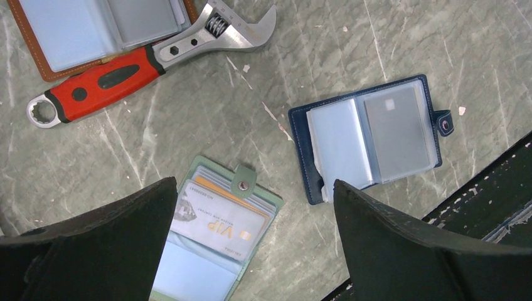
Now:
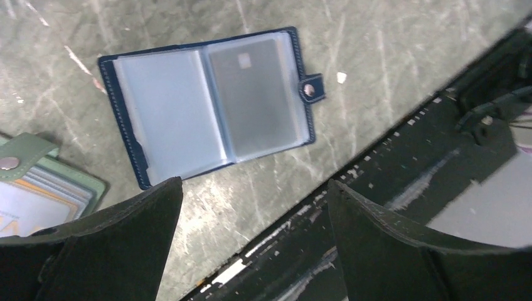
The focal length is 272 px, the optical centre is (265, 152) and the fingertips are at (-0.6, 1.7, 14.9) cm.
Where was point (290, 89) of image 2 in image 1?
[425, 124]
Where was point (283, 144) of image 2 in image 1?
[419, 168]
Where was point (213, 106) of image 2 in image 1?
[364, 140]
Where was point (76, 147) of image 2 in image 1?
[265, 173]
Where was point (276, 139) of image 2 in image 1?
[413, 164]
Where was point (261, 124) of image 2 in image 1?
[402, 152]
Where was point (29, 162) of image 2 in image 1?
[252, 185]
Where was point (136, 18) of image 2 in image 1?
[308, 78]
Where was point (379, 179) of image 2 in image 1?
[498, 196]
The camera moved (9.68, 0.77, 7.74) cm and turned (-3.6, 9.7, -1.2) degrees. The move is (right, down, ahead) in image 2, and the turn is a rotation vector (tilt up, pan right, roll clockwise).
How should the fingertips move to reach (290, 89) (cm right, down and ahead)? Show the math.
In image 1: (425, 124)
Lens distortion: small
Corrected for the turn = (425, 124) rotated by (3.6, -9.7, 1.2) degrees = (370, 112)
Shift in x = 370 - 290 = 80 px
Pixels from centre = 370 - 265 = 105 px
Depth = (focal length · move right - pixels from centre · move ahead) / shift = (272 · 9.68 - 105 · 7.74) / 80 = (2632.96 - 812.7) / 80 = 1820.26 / 80 = 22.8 cm
Right of the camera = (x - centre x) · depth / focal length = (290 - 265) · 22.8 / 272 = 2.1 cm
Down from the camera = (y - centre y) · depth / focal length = (89 - 152) · 22.8 / 272 = -5.3 cm
From the fingertips = (right, down, depth) - fingertips = (2.1, -5.3, 22.8) - (-0.6, 1.7, 14.9) = (2.7, -7.0, 7.9) cm
Would the fingertips close on that exact spot? no
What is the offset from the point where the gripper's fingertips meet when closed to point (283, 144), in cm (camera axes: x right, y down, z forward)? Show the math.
In image 1: (419, 168)
Lens distortion: small
Corrected for the turn = (419, 168) rotated by (3.6, -9.7, 1.2) degrees = (363, 153)
Shift in x = 363 - 283 = 80 px
Pixels from centre = 363 - 265 = 98 px
Depth = (focal length · move right - pixels from centre · move ahead) / shift = (272 · 9.68 - 98 · 7.74) / 80 = (2632.96 - 758.52) / 80 = 1874.44 / 80 = 23.4 cm
Right of the camera = (x - centre x) · depth / focal length = (283 - 265) · 23.4 / 272 = 1.5 cm
Down from the camera = (y - centre y) · depth / focal length = (144 - 152) · 23.4 / 272 = -0.7 cm
From the fingertips = (right, down, depth) - fingertips = (1.5, -0.7, 23.4) - (-0.6, 1.7, 14.9) = (2.1, -2.4, 8.5) cm
Would the fingertips close on that exact spot? no
